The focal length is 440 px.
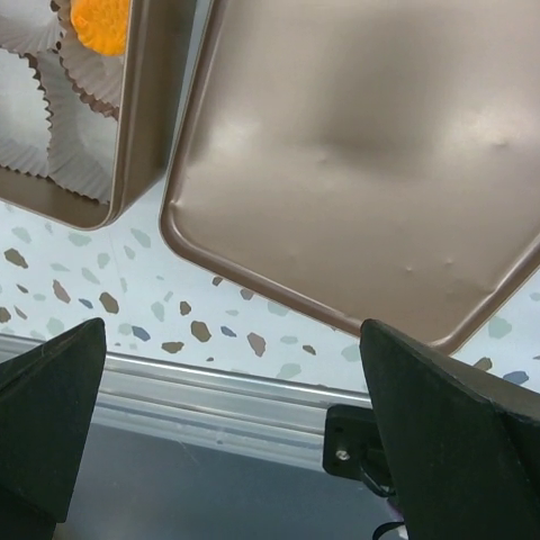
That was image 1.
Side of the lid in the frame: right.
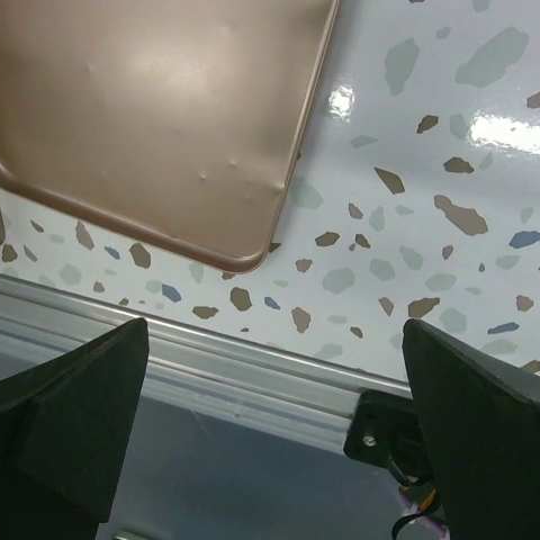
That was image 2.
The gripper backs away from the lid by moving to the right.
